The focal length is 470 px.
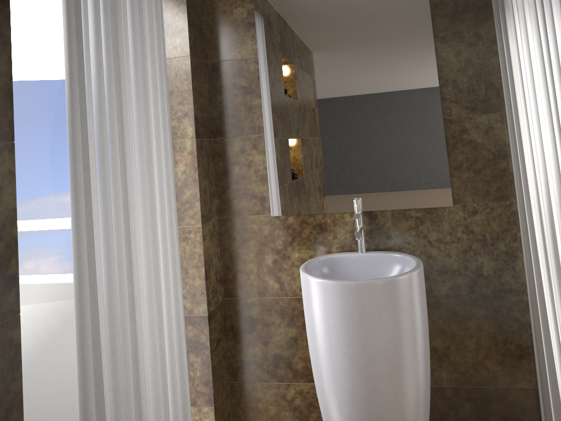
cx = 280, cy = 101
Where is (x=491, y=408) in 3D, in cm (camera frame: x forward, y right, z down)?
(186, 83, 120)

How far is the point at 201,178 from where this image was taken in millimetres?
2005

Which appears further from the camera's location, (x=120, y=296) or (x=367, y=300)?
(x=367, y=300)

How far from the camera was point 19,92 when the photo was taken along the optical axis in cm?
204

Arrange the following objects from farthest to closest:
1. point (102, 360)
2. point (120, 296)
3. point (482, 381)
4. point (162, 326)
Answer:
point (482, 381) > point (162, 326) > point (120, 296) > point (102, 360)

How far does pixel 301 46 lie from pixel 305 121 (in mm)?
337

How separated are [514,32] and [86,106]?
163 cm

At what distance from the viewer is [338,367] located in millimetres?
1588

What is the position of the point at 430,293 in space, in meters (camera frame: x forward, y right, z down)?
(1.94, 0.62, 0.78)

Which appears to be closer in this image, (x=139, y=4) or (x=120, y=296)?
(x=120, y=296)

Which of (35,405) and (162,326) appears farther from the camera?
(35,405)

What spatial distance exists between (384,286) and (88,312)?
3.03 ft

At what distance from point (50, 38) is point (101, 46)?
0.94m

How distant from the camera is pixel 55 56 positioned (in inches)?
80.8

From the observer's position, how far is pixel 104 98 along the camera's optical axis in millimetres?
1273

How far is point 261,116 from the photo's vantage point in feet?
7.03

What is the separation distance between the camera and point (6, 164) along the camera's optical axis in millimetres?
987

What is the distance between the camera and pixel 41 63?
2.05 m

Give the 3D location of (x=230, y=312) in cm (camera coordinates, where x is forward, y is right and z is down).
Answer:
(211, -22, 94)

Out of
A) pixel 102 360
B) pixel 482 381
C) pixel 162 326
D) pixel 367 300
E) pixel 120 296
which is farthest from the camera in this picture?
pixel 482 381

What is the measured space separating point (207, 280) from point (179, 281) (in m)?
0.40

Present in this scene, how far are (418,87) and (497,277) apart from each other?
82 centimetres

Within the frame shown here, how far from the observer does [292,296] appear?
2056 mm
